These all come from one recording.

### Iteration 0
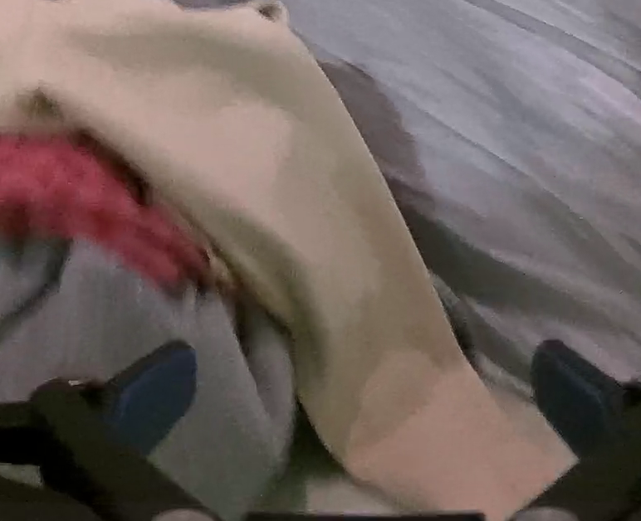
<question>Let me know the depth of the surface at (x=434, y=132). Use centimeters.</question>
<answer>Approximately 35.2cm.</answer>
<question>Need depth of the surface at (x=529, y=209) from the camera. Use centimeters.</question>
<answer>Approximately 33.7cm.</answer>

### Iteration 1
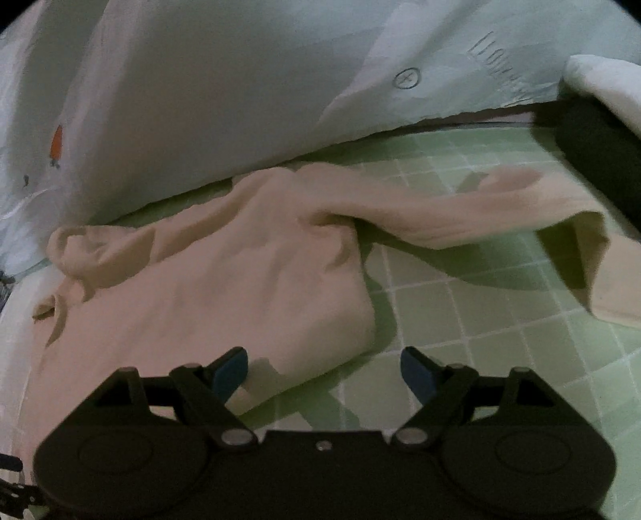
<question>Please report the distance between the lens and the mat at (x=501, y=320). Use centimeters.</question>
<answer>Approximately 15.7cm.</answer>
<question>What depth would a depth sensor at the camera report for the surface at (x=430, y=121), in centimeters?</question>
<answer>Approximately 31.3cm.</answer>
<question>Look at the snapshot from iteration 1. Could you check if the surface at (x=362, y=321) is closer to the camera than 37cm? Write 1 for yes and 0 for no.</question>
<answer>1</answer>
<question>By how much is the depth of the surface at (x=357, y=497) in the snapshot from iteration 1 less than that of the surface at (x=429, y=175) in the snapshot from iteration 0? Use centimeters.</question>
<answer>32.6cm.</answer>

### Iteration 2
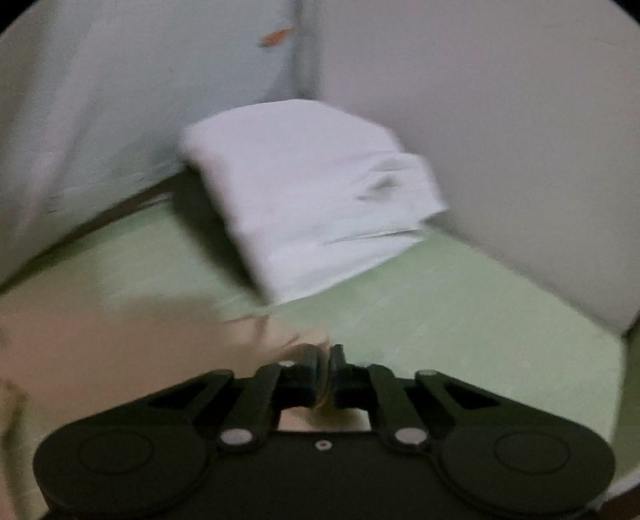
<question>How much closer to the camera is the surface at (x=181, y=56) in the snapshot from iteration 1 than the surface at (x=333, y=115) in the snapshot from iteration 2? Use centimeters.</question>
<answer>15.9cm.</answer>
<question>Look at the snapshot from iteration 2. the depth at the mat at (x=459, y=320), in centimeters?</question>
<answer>Approximately 24.0cm.</answer>
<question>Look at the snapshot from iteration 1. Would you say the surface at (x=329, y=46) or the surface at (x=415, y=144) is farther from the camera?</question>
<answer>The surface at (x=415, y=144).</answer>
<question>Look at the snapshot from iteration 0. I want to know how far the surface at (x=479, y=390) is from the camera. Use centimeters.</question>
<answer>Approximately 30.9cm.</answer>
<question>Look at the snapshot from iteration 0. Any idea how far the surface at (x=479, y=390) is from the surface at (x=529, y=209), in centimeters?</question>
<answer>Approximately 10.7cm.</answer>
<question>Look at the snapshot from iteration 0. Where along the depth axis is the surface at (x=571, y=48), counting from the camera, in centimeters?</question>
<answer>Approximately 28.4cm.</answer>
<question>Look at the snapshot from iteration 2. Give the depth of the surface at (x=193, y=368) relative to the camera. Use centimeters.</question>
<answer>Approximately 20.2cm.</answer>
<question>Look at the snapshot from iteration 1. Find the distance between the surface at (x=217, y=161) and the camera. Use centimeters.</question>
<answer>Approximately 30.3cm.</answer>
